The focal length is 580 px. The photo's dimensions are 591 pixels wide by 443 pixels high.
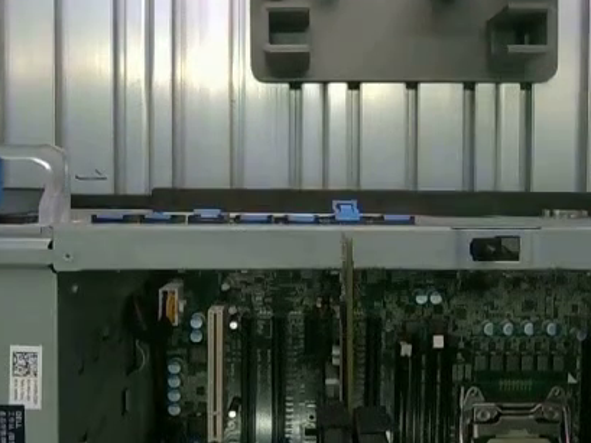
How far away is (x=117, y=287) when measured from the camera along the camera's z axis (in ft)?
0.992

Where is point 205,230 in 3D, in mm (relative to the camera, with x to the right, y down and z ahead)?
(-34, 3, 223)

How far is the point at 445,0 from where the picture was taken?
37.8 centimetres

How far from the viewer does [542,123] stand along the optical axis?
0.388 m

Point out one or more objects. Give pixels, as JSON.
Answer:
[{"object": "ram", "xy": [346, 319]}]

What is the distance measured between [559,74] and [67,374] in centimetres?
35.4

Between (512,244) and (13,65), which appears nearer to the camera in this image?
(512,244)

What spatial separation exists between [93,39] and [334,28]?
0.163m

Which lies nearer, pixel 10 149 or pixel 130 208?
pixel 10 149

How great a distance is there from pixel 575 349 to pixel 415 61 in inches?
8.69

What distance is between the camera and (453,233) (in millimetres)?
222

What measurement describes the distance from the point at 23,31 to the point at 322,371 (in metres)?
0.304

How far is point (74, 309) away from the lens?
0.247 m

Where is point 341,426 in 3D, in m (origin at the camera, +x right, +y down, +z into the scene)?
(0.012, 0.051, 0.143)

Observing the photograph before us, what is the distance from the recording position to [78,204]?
38.9cm

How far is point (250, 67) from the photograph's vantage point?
0.385m

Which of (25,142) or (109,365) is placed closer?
(109,365)

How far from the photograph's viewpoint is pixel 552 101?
38.7 cm
